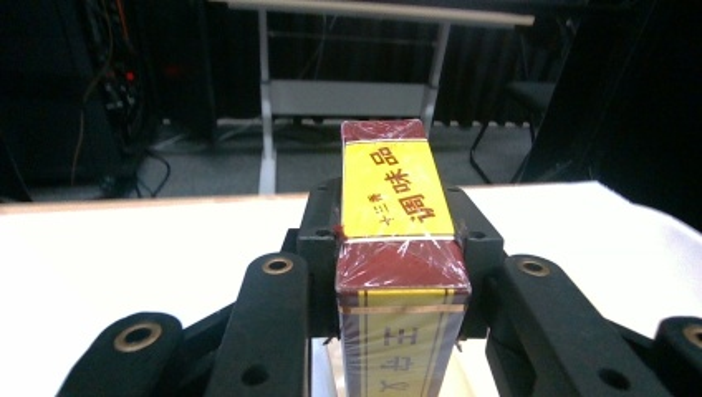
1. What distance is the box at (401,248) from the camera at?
0.07 metres
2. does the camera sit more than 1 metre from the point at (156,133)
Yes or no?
yes
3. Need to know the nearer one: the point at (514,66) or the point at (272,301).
the point at (272,301)
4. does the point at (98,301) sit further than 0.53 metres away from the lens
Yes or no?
no
